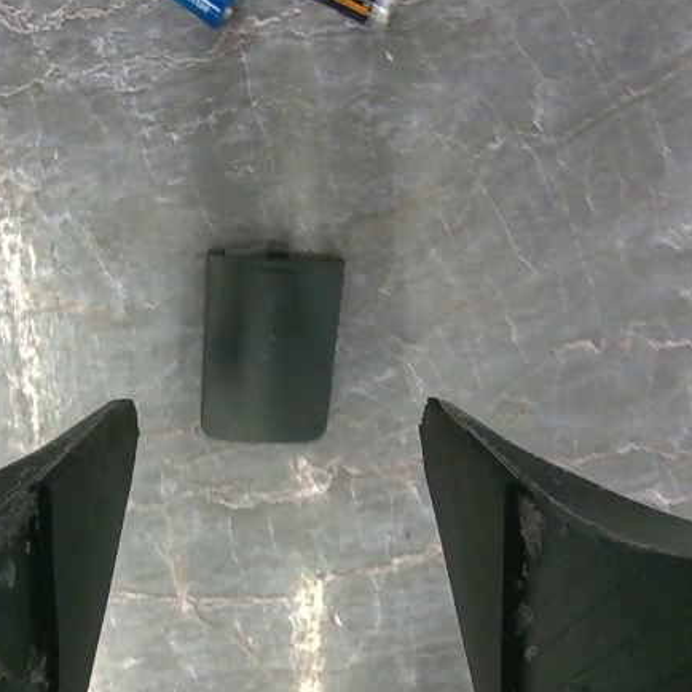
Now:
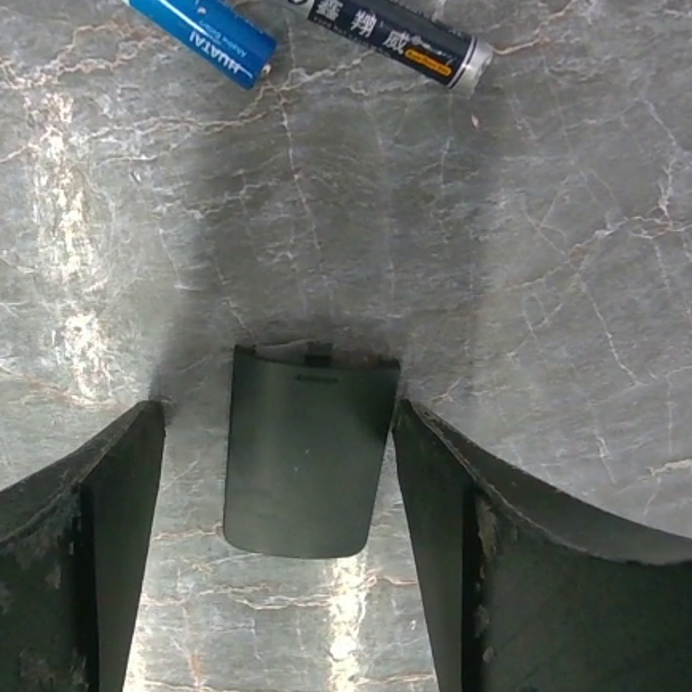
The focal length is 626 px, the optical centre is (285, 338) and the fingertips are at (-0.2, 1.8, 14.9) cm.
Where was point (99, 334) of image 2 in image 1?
[92, 244]
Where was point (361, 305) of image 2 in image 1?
[310, 211]
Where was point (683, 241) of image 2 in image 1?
[555, 151]
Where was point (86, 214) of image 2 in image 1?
[83, 138]
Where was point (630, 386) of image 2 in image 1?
[529, 276]
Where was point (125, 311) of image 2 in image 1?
[114, 223]
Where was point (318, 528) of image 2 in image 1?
[284, 414]
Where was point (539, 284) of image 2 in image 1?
[450, 189]
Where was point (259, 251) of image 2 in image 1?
[226, 166]
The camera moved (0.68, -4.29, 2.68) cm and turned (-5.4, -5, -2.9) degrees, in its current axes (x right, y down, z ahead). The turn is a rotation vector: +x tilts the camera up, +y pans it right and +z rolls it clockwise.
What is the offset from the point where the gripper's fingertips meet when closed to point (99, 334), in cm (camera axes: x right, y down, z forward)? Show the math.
Same point in image 1: (92, 244)
Lens distortion: small
With the camera's turn undone = (92, 244) rotated by (5.4, 5, 2.9) degrees = (154, 177)
Parallax in y = 177 − 334 = -157 px
Pixels from centre = 177 − 338 = -161 px
Depth = (focal length × move down − pixels from centre × move ahead) / parallax = (626 × (-4.29) − (-161) × 2.68) / (-157) = (-2685.54 − (-431.48)) / (-157) = -2254.06 / (-157) = 14.4 cm
Right of the camera = (x − centre x) × depth / focal length = (99 − 285) × 14.4 / 626 = -4.3 cm
Down from the camera = (y − centre y) × depth / focal length = (334 − 338) × 14.4 / 626 = -0.1 cm
Offset = (right, down, depth) − fingertips = (-4.3, -0.1, 14.4) − (-0.2, 1.8, 14.9) = (-4.1, -1.9, -0.5) cm
Between the fingers? maybe
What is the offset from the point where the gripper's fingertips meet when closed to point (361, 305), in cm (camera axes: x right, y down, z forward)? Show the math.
Same point in image 1: (310, 211)
Lens distortion: small
With the camera's turn undone = (310, 211) rotated by (5.4, 5, 2.9) degrees = (374, 150)
Parallax in y = 150 − 305 = -155 px
Pixels from centre = 150 − 338 = -188 px
Depth = (focal length × move down − pixels from centre × move ahead) / parallax = (626 × (-4.29) − (-188) × 2.68) / (-155) = (-2685.54 − (-503.84)) / (-155) = -2181.7 / (-155) = 14.1 cm
Right of the camera = (x − centre x) × depth / focal length = (361 − 285) × 14.1 / 626 = 1.7 cm
Down from the camera = (y − centre y) × depth / focal length = (305 − 338) × 14.1 / 626 = -0.7 cm
Offset = (right, down, depth) − fingertips = (1.7, -0.7, 14.1) − (-0.2, 1.8, 14.9) = (1.9, -2.5, -0.8) cm
Between the fingers? no
